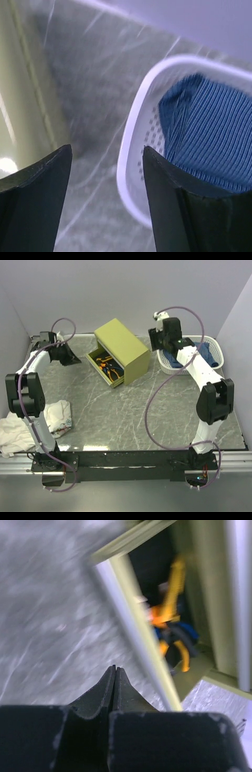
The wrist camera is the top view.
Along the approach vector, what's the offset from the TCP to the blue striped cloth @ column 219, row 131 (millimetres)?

about 110 millimeters

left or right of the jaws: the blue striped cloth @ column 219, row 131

right

